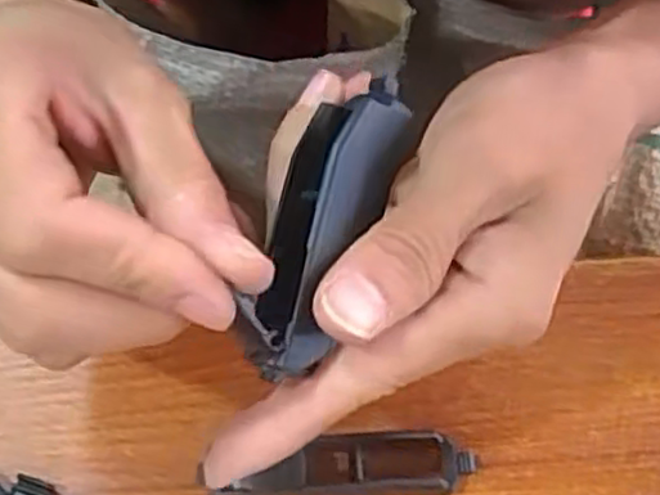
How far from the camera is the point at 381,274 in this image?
0.18 metres

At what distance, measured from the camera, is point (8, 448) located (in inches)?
9.82

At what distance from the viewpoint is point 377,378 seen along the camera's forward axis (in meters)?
0.19

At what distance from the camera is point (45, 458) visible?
0.816ft

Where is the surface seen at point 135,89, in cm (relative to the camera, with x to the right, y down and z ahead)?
(-4.3, -3.5, 19.1)

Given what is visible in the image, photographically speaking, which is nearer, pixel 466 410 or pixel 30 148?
pixel 30 148

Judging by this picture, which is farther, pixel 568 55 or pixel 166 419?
pixel 166 419

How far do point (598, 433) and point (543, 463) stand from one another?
0.064ft

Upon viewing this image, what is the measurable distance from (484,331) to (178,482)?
0.11 metres

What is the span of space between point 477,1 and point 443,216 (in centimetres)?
20.9

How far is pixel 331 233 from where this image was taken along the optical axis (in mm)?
189

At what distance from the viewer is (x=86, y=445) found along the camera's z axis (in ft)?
0.82

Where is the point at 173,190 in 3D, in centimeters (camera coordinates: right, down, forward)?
(-3.2, -1.2, 17.6)

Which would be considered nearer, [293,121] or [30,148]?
[30,148]

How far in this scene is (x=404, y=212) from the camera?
0.19 metres

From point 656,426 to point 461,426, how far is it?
0.193ft

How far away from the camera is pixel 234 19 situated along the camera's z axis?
481 millimetres

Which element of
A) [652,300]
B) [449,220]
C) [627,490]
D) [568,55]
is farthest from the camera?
[652,300]

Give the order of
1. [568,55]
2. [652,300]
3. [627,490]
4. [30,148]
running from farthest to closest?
[652,300] → [627,490] → [568,55] → [30,148]

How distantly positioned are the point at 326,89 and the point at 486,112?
0.04 m

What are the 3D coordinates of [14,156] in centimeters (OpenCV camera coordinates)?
(-5.7, -1.7, 15.7)

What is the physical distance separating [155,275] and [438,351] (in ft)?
0.21

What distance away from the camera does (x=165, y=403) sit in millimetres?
257
